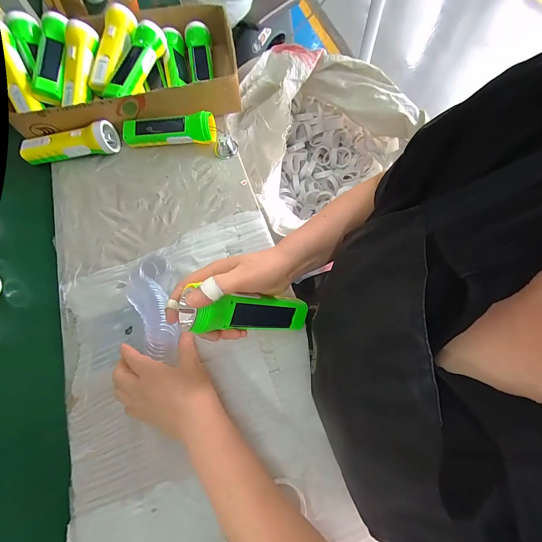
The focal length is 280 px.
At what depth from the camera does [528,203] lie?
158 millimetres

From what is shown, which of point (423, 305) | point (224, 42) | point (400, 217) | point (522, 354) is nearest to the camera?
point (522, 354)

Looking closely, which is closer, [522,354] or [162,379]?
[522,354]

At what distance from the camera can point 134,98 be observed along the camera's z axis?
1.385 feet

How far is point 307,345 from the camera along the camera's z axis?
1.261ft

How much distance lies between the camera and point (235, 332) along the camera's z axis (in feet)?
1.018

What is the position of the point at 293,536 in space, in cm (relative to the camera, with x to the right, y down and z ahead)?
(1.9, 23.1, 24.0)

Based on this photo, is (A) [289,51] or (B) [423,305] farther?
(A) [289,51]

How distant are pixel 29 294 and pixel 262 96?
0.543 m

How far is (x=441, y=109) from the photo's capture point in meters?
1.838

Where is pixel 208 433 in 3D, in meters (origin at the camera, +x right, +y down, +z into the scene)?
(-0.064, 0.168, 0.287)

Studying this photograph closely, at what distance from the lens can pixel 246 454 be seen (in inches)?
11.19

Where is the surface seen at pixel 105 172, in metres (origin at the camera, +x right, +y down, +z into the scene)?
(-0.277, -0.164, 0.470)

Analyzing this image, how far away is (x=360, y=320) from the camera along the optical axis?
9.41 inches

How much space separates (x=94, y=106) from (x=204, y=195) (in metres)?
0.198

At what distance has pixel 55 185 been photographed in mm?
454

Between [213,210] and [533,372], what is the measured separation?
1.379 ft

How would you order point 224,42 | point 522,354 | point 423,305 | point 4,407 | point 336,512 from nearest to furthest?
point 522,354 < point 423,305 < point 336,512 < point 4,407 < point 224,42

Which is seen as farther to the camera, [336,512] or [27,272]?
[27,272]

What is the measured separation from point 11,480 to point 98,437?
186mm

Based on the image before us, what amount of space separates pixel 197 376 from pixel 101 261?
0.241m

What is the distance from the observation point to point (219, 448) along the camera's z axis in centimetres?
28.0

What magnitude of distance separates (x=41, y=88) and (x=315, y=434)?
1.997 ft
